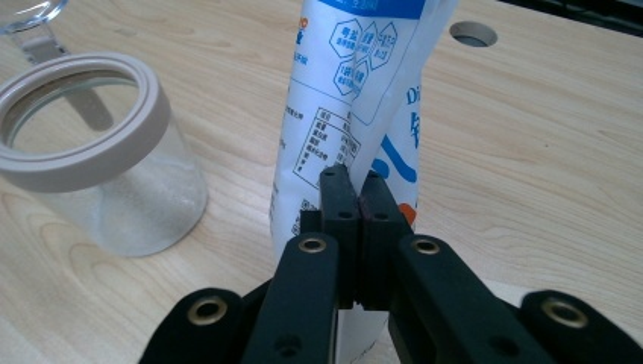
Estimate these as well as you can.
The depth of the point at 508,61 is 324mm.
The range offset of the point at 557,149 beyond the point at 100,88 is 71mm.
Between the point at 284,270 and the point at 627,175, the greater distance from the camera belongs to the point at 627,175.
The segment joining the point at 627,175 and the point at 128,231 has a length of 342mm.
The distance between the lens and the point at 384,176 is 120mm.
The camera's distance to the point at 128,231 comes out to 178mm.
